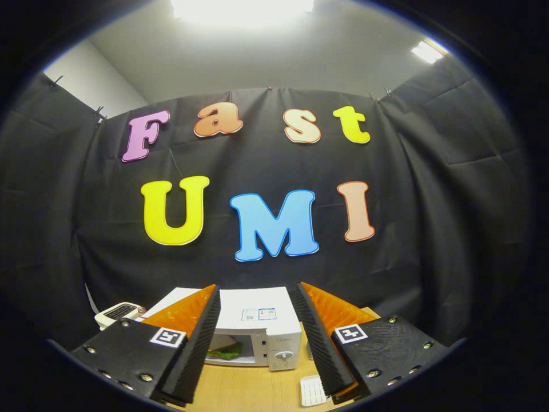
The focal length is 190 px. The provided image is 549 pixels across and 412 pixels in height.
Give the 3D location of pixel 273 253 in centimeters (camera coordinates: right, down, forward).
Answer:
(-0.1, 22.0, 72.2)

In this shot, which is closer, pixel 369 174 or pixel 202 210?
pixel 202 210

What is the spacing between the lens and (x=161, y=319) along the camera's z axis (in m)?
0.075

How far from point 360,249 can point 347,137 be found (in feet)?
2.104

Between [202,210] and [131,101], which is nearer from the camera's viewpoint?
[202,210]

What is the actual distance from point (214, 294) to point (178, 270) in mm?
654

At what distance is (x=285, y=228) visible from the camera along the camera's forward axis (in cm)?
74.5

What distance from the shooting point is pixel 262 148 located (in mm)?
768

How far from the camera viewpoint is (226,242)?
0.694 m

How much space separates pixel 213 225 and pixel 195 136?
18.18 inches

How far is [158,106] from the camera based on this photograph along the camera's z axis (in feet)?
2.319

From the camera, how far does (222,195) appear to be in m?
0.714

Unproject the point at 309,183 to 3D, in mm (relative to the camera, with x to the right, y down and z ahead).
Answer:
(154, -113, 793)

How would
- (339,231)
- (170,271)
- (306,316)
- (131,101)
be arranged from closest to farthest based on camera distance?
(306,316)
(170,271)
(339,231)
(131,101)

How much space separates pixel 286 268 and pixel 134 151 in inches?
36.85

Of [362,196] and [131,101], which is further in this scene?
[131,101]

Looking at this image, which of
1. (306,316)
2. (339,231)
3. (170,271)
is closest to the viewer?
(306,316)

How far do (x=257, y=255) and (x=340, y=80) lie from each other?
4.539 ft

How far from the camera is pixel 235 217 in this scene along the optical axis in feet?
2.339

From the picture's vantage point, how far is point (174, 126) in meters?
0.707

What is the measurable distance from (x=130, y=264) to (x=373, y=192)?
3.992 feet

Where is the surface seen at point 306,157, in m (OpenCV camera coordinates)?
(0.149, -0.253, 0.804)

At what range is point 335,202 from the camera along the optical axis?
0.798m
